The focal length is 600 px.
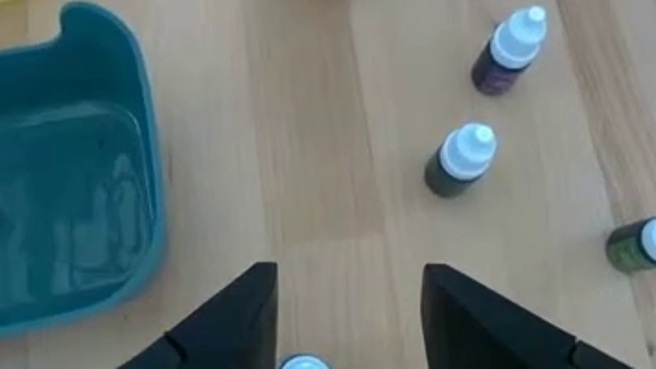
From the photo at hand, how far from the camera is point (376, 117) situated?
25.4cm

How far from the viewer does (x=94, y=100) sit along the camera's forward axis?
239 mm

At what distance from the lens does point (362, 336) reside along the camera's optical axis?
22.9 centimetres

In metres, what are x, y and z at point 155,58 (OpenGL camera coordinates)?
(-0.075, 0.055, -0.254)

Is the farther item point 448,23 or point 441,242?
point 448,23

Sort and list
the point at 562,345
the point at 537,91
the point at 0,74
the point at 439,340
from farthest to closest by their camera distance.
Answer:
the point at 537,91
the point at 0,74
the point at 439,340
the point at 562,345

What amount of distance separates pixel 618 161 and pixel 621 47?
54 millimetres

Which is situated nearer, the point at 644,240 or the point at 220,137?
the point at 644,240

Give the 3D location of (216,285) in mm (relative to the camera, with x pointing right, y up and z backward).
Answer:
(-44, -39, -230)

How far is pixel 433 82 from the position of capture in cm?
26.1

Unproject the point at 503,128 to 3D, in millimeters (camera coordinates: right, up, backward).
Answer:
(74, 24, -257)

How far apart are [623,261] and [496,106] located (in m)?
0.079

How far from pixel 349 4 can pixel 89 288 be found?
16.3 centimetres

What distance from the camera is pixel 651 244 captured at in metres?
0.219

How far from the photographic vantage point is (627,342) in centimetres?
23.7

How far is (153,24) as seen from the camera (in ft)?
0.845

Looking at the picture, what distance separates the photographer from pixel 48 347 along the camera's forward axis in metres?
0.218

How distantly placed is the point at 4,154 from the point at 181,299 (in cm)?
9.4

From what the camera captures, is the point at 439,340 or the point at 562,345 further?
the point at 439,340

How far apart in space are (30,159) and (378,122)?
14.4 cm

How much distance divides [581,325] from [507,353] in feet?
0.604

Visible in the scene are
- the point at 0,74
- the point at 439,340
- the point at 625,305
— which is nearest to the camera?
the point at 439,340

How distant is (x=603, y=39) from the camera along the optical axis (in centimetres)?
27.3
